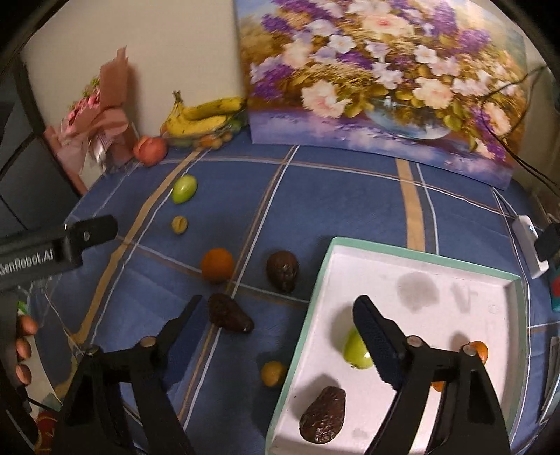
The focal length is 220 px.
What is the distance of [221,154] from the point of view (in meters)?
0.404

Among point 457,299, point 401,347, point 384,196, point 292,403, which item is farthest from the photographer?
point 384,196

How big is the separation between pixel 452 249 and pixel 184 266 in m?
0.354

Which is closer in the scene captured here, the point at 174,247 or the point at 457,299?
the point at 457,299

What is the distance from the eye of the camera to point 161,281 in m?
0.248

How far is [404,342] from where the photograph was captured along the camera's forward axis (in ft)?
0.214

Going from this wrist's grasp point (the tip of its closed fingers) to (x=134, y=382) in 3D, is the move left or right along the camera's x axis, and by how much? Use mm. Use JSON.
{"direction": "left", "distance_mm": 48}

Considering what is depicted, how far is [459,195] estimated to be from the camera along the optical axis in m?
0.264

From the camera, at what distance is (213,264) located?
22.3cm

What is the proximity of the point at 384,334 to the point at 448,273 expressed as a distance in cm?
20.1

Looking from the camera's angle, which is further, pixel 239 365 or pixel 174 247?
pixel 174 247

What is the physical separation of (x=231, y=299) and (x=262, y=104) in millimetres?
347

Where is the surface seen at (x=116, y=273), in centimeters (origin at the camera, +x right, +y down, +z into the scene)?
(-25.6, 5.3, 26.4)

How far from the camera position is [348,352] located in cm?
15.4

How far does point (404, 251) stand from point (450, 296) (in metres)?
0.086

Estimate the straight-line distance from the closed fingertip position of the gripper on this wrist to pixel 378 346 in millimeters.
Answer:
68

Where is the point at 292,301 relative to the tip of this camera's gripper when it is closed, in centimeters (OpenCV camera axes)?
(1.2, 2.7, 8.7)

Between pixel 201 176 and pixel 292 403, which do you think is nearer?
pixel 292 403

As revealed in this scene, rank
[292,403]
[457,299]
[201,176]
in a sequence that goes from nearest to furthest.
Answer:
[292,403] < [457,299] < [201,176]

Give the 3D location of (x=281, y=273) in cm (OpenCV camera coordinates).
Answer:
(0.3, 3.3, 21.3)

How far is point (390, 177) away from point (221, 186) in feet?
0.908

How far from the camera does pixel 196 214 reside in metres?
0.309

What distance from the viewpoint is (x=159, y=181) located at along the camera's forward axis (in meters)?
0.383

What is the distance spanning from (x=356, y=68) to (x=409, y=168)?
0.644 feet

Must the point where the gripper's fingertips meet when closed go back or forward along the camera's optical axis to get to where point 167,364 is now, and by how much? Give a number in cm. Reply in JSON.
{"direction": "back", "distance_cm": 6.9}

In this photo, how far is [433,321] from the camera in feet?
0.569

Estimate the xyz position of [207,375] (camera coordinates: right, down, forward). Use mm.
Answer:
(-73, 138, 178)
